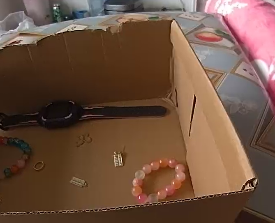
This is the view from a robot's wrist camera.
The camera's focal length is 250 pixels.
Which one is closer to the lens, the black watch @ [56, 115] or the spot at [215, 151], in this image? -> the spot at [215, 151]
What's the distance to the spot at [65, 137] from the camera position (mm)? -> 310 millimeters
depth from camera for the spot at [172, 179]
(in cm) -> 25.4 centimeters
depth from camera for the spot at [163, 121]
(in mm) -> 324 millimeters
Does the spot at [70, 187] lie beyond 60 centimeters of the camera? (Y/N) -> N
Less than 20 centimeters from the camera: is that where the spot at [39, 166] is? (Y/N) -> N
